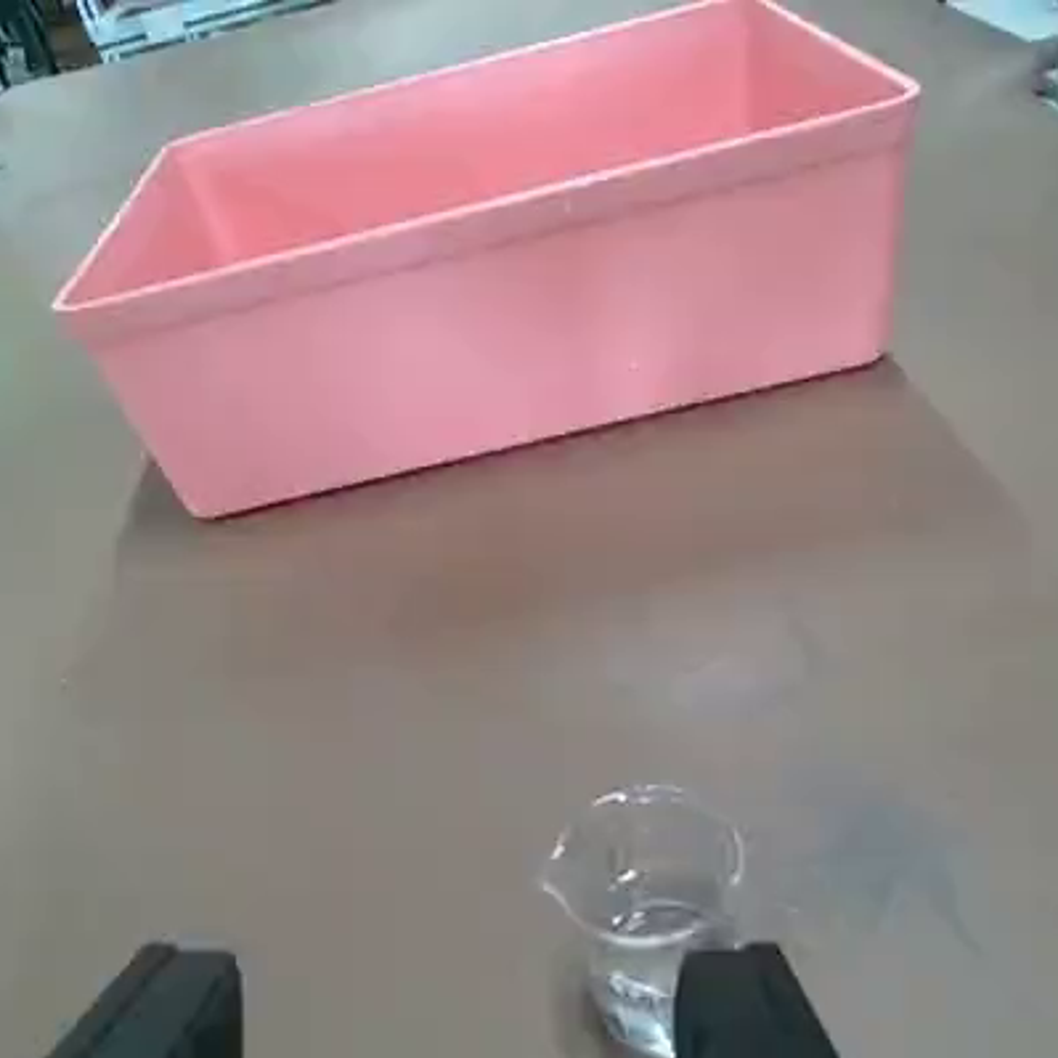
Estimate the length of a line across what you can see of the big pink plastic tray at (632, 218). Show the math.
True size: about 30.2 cm
Edge pixels: (89, 347), (905, 153)
Size in pixels = sqrt((905 - 89)^2 + (347 - 153)^2) = 839 px
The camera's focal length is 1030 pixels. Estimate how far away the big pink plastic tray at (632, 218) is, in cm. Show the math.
Distance = focal length * true size / size in pixels = 1030 * 30.2 / 839 = 37.1 cm
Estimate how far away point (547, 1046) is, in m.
0.230
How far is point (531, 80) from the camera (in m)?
0.540
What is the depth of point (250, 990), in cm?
25.7
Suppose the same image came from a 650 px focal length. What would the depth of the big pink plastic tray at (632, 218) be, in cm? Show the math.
Distance = focal length * true size / size in pixels = 650 * 30.2 / 839 = 23.4 cm
